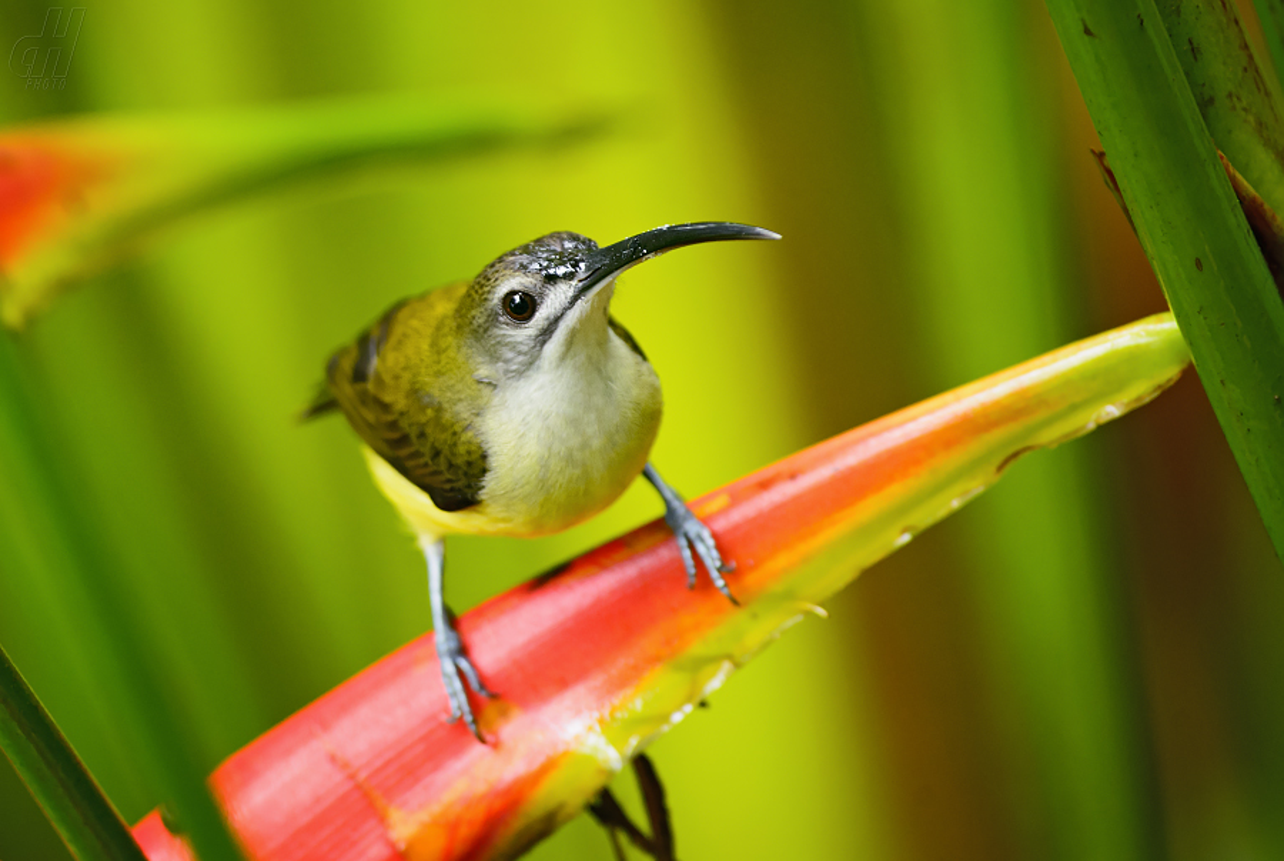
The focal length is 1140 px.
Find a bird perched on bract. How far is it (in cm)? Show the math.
Location: (515, 410)
Endpoints: (442, 680), (648, 230)
Size in the image = sqrt((648 - 442)^2 + (680 - 230)^2) = 495 px
Physical size ≈ 7.9 cm
Distance from the camera = focal length * physical size / size in the image = 1140 * 7.9 / 495 = 18.2 cm
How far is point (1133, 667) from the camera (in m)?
0.233
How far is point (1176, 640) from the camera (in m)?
0.239
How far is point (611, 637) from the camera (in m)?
0.154
